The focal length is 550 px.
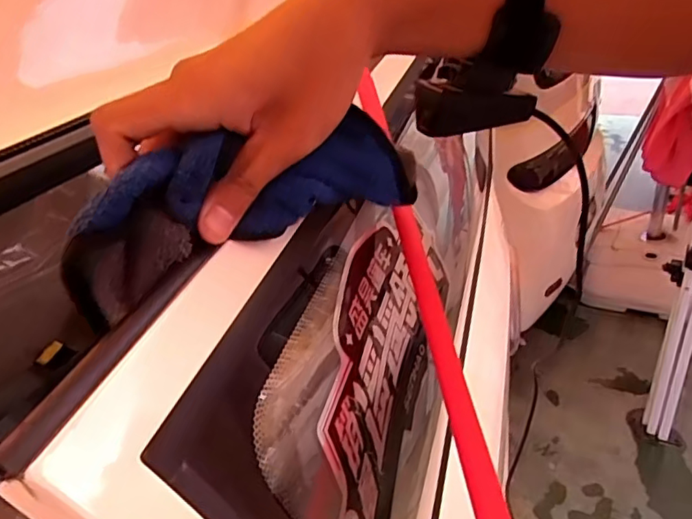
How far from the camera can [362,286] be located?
0.35m

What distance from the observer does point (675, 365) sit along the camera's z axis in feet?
6.27

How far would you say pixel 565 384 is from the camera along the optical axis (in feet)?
7.12

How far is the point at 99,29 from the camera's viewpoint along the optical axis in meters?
0.57

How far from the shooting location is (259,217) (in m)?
0.26

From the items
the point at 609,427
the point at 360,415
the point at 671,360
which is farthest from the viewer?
the point at 609,427

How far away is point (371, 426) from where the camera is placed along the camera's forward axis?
32.0 centimetres

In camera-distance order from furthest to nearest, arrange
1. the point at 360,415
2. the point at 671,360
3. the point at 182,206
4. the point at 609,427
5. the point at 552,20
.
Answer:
the point at 609,427, the point at 671,360, the point at 360,415, the point at 552,20, the point at 182,206

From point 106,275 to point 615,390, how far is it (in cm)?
230.3

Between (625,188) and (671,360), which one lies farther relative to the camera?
(625,188)

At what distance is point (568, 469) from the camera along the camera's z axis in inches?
71.26

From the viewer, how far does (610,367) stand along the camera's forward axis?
220.3cm

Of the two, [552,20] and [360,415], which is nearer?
[552,20]

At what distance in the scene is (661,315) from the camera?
2.42 m

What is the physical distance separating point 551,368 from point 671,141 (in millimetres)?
1115

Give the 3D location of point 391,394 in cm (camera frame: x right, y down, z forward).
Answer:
(2.9, 8.6, 35.0)

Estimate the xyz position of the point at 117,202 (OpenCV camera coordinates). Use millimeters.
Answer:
(-88, -22, 211)

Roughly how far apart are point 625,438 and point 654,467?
0.34m

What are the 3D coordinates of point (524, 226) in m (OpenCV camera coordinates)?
(0.623, -0.114, 1.914)

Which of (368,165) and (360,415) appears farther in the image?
(360,415)

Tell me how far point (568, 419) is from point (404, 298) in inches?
78.84

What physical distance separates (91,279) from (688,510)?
1.97m

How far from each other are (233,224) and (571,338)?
2396mm
